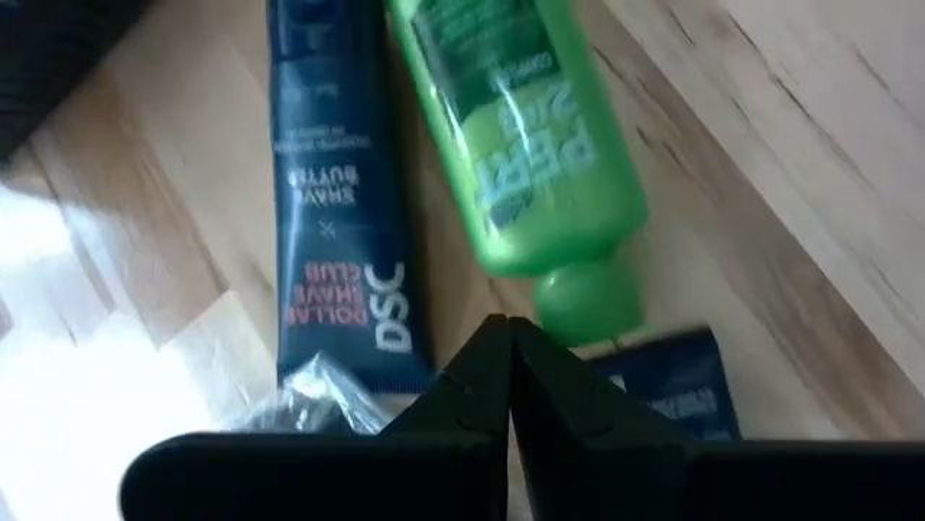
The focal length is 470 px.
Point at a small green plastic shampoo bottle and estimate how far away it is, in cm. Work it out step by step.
Pixel: (551, 200)
Opposite edges: (452, 185), (616, 127)
Size in pixels = √((616 - 452)² + (185 - 127)²) = 174 px
True size ≈ 3.5 cm
Depth = focal length · true size / size in pixels = 470 · 3.5 / 174 = 9.5 cm
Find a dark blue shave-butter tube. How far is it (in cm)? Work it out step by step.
Pixel: (351, 310)
Opposite edges: (276, 198), (400, 195)
Size in pixels = √((400 - 276)² + (198 - 195)²) = 124 px
True size ≈ 3.2 cm
Depth = focal length · true size / size in pixels = 470 · 3.2 / 124 = 12.1 cm
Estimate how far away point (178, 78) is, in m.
0.150
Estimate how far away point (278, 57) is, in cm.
10.9
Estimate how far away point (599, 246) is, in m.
0.095
